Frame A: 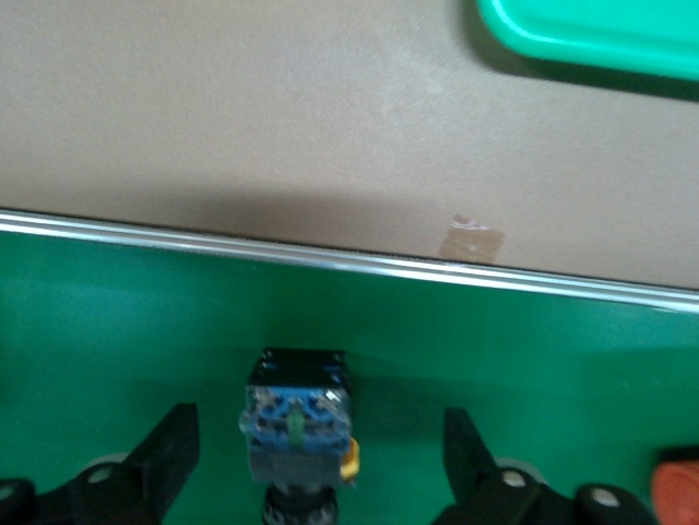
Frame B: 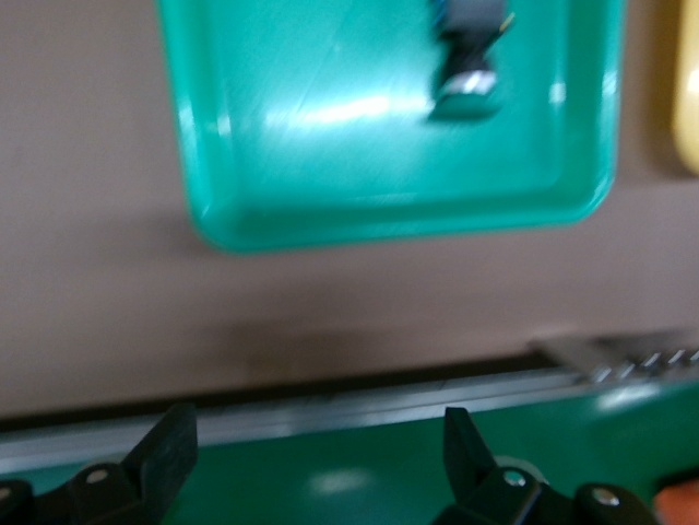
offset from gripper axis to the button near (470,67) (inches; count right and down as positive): (3, -6)
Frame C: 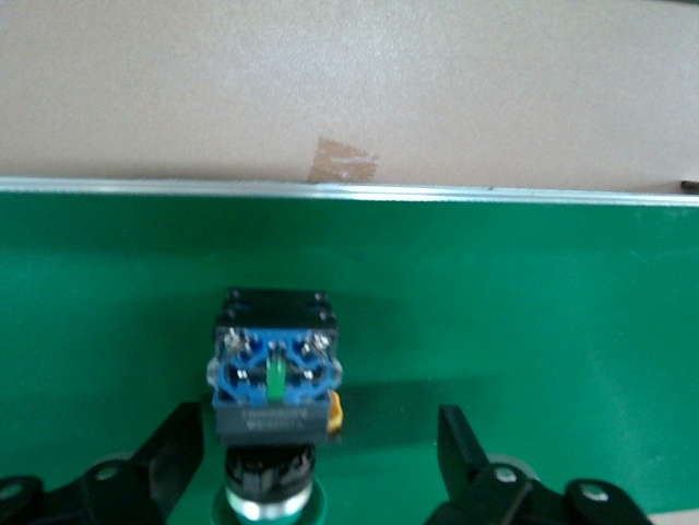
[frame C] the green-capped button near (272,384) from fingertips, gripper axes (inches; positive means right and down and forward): (0, -1, -2)
